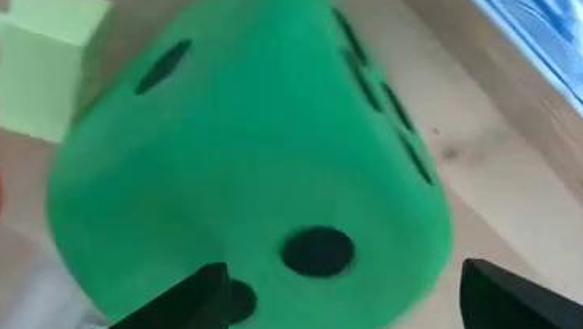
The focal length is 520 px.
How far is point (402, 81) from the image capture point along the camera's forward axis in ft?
0.575

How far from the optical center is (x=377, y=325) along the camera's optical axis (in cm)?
12.7

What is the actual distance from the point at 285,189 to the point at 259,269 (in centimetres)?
2.3

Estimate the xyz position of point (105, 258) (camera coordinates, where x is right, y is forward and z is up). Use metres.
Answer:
(-0.039, 0.110, -0.020)

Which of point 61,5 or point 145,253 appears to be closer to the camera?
point 145,253

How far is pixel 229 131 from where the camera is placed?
96 millimetres

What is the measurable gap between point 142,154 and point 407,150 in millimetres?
58

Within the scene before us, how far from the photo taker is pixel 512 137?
0.190 m

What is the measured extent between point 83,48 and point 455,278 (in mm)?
183

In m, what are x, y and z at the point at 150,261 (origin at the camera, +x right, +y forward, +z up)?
(-0.030, 0.111, -0.021)

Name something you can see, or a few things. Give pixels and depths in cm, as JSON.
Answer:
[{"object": "green die", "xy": [254, 158], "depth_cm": 9.8}]

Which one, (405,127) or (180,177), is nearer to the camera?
(180,177)

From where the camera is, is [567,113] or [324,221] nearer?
[324,221]

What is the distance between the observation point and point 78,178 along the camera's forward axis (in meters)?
0.110

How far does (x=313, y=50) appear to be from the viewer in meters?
0.103

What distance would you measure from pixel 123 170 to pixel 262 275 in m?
0.037

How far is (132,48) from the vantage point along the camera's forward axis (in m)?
0.165

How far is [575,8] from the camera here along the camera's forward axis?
0.144 meters
